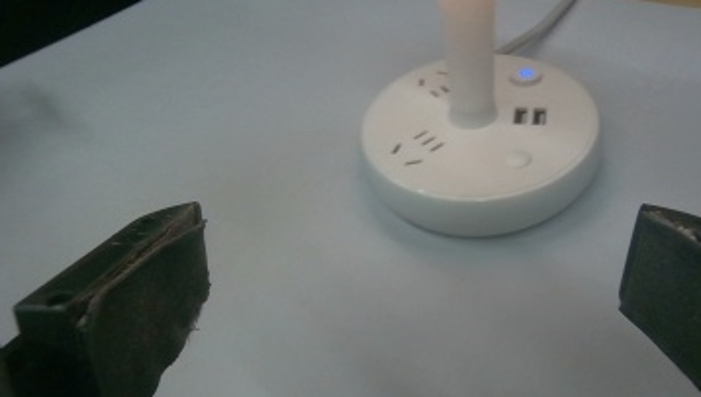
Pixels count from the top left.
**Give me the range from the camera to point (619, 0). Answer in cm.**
30.5 cm, roughly.

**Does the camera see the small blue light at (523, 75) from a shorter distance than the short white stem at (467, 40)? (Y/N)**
N

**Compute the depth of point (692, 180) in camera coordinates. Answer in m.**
Maybe 0.190 m.

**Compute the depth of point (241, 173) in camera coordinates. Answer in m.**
0.268 m or so.

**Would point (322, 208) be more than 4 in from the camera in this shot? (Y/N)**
Y

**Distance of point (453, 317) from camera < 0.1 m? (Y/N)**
N

